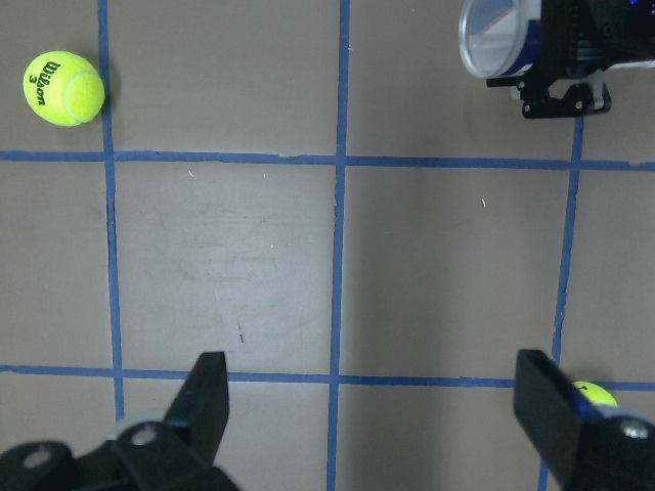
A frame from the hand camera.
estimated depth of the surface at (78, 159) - 49.3 centimeters
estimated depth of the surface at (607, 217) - 49.6 centimeters
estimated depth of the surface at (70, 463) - 9.5 centimeters
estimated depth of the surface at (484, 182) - 49.2 centimeters
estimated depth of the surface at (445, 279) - 50.8 centimeters
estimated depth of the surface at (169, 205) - 49.9 centimeters
